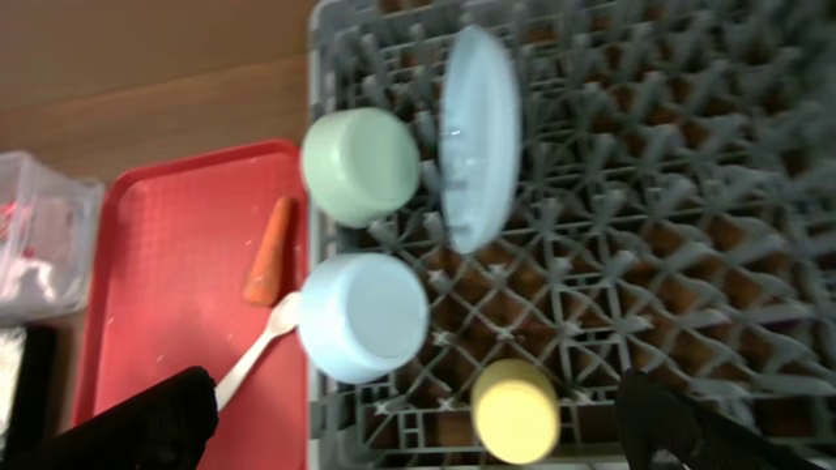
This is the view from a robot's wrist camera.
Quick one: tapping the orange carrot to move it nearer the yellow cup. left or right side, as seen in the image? Left.
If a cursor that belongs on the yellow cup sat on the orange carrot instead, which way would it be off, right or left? Left.
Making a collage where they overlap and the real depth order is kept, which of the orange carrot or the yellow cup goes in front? The yellow cup.
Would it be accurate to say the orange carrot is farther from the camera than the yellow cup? Yes.
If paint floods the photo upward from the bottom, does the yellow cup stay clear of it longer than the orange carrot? No.
